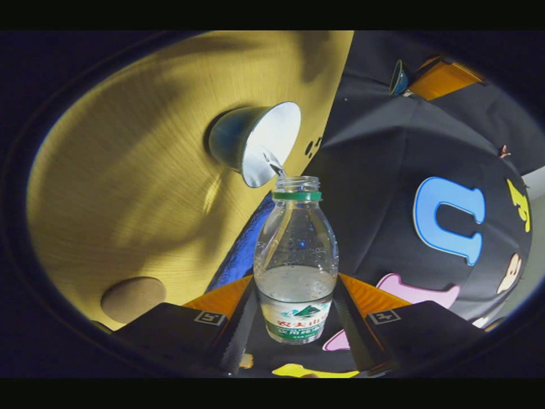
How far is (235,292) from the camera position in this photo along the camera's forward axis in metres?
0.111

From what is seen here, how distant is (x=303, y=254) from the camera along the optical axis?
0.358 ft

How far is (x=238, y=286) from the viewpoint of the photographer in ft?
0.400

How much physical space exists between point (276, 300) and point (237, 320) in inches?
1.51

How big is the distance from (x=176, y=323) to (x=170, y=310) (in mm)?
14

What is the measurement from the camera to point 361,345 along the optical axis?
0.180ft

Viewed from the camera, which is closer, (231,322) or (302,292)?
(231,322)

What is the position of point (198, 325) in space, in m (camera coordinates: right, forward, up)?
(-0.036, 0.063, -0.061)

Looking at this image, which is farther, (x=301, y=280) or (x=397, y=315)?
(x=301, y=280)

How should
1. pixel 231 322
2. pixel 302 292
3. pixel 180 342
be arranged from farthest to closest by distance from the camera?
pixel 302 292, pixel 231 322, pixel 180 342

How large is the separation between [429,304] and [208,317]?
0.387ft

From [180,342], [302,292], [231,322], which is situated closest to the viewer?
[180,342]

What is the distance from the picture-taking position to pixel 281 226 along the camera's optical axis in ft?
0.381

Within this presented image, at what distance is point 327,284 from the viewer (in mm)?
110

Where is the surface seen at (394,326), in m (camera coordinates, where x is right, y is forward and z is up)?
(0.053, 0.052, -0.061)

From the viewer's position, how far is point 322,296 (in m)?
0.108

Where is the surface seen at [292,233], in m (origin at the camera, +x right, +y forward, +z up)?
(0.012, 0.113, -0.020)

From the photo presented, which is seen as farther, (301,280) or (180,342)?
(301,280)

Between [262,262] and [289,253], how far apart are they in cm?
2.1

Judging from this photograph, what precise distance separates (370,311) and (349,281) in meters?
0.043

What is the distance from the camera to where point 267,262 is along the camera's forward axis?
0.115 metres

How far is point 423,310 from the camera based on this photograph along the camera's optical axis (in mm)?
56
